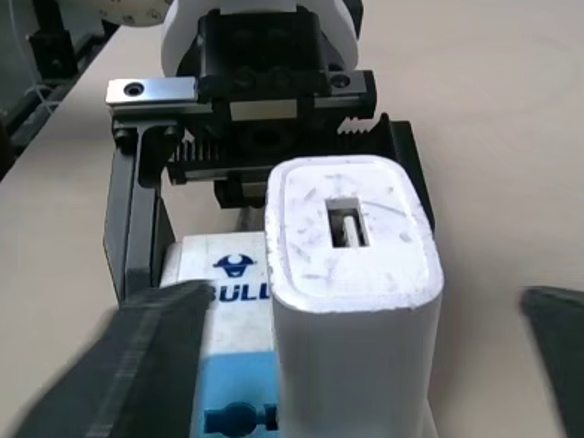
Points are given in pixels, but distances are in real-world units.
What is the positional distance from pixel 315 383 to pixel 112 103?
10.7cm

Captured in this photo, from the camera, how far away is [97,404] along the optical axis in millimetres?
64

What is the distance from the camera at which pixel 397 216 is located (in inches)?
4.09

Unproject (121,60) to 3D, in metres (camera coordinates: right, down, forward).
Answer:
(-0.123, -0.115, 0.436)

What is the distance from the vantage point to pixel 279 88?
16.6 centimetres

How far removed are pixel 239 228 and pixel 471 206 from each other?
0.309 feet

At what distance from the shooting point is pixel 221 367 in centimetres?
12.6

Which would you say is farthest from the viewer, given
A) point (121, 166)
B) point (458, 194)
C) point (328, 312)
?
point (458, 194)

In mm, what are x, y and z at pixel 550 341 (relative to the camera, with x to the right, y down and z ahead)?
(42, 20, 92)

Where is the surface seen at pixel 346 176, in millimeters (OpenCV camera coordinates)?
(11, -8, 115)

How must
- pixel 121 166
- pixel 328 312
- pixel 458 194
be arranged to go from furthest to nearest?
pixel 458 194 > pixel 121 166 > pixel 328 312

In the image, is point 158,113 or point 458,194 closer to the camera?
point 158,113

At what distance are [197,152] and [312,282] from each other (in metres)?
0.107

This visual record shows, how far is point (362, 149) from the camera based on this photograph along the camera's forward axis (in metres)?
0.181

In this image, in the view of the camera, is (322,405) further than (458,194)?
No

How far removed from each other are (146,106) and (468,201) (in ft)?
0.450

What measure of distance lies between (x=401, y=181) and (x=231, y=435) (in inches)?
2.38

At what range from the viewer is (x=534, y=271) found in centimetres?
20.2

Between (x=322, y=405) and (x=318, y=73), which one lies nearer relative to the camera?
(x=322, y=405)

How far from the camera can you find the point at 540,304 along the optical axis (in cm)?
9.9

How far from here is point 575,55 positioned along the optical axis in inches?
15.30

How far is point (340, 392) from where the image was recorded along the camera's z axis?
92 millimetres

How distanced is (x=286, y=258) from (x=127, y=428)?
40 mm
